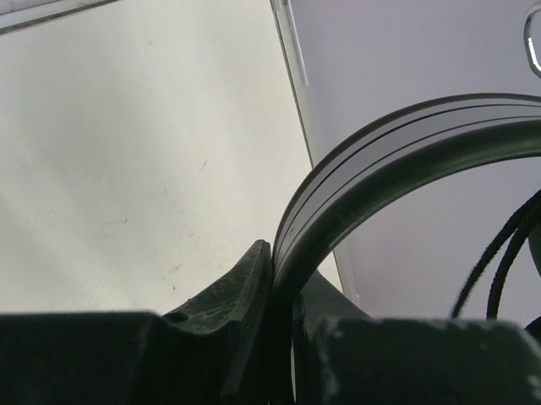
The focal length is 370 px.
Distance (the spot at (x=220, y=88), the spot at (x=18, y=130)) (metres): 0.22
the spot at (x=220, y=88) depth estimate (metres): 0.46
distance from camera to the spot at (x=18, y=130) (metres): 0.32
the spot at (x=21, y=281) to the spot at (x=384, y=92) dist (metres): 0.47
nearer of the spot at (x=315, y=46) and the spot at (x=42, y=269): spot at (x=42, y=269)
